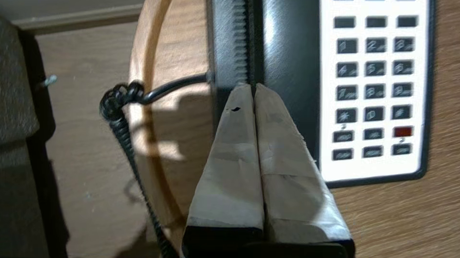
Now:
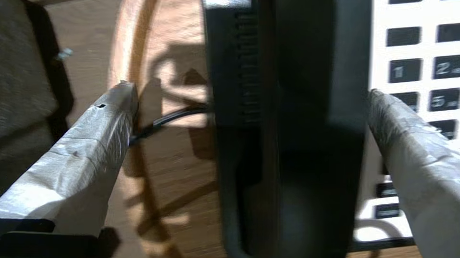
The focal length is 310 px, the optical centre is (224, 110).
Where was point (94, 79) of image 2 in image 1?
[77, 106]
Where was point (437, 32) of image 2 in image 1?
[365, 21]
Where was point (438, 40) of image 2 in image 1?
[366, 26]
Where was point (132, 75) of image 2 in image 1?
[148, 53]
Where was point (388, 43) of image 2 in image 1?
[334, 27]
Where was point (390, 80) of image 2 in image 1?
[337, 52]
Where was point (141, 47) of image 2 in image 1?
[156, 33]
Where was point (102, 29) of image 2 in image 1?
[88, 58]
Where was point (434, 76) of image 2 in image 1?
[366, 50]
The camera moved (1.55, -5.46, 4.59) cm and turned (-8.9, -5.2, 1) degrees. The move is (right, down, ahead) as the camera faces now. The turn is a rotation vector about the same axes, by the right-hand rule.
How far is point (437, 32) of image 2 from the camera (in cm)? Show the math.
Same point in image 1: (365, 21)
Lens distortion: small
Corrected for the turn = (365, 21) rotated by (8.9, 5.2, -1) degrees = (409, -43)
Parallax in y = -43 − 32 = -75 px
Pixels from centre = -43 − 110 = -153 px
Depth = (focal length × move down − pixels from centre × move ahead) ÷ parallax = (310 × (-5.46) − (-153) × 4.59) ÷ (-75) = (-1692.6 − (-702.27)) ÷ (-75) = -990.33 ÷ (-75) = 13.2 cm
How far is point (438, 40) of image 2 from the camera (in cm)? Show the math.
Same point in image 1: (366, 26)
Lens distortion: small
Corrected for the turn = (366, 26) rotated by (8.9, 5.2, -1) degrees = (409, -37)
Parallax in y = -37 − 40 = -77 px
Pixels from centre = -37 − 110 = -147 px
Depth = (focal length × move down − pixels from centre × move ahead) ÷ parallax = (310 × (-5.46) − (-147) × 4.59) ÷ (-77) = (-1692.6 − (-674.73)) ÷ (-77) = -1017.87 ÷ (-77) = 13.2 cm
